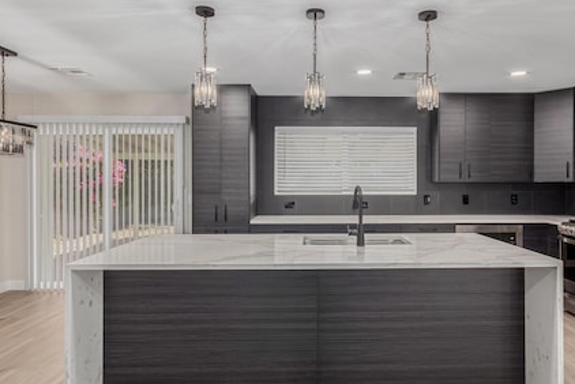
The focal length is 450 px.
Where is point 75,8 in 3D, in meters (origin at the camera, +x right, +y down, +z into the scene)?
(-1.27, -1.11, 2.82)

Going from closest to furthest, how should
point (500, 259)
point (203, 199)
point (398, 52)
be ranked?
point (500, 259), point (398, 52), point (203, 199)

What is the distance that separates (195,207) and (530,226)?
3.65 meters

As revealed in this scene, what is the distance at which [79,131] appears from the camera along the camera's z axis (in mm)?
5533

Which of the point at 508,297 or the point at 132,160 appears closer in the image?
the point at 508,297

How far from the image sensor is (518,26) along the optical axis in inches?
117

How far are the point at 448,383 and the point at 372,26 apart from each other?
233 centimetres

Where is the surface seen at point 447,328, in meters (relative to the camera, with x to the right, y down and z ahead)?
(0.98, 0.84, 2.74)

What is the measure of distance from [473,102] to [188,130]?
3.39 meters

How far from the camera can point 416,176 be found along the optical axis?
5.50 metres

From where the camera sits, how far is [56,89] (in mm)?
5348

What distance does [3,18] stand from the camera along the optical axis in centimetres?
303

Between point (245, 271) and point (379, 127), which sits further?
point (379, 127)

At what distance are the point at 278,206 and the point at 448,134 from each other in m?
2.20

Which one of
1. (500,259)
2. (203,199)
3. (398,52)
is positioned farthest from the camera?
(203,199)

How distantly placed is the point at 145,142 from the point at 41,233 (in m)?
1.65

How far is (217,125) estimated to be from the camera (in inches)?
192

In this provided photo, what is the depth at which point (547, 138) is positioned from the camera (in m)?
5.02

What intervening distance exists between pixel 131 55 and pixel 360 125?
2.75 m

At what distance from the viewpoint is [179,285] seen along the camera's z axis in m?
2.81

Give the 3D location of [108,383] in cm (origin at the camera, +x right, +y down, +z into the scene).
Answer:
(-107, 115, 282)

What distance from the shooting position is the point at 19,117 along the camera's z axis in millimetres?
5545
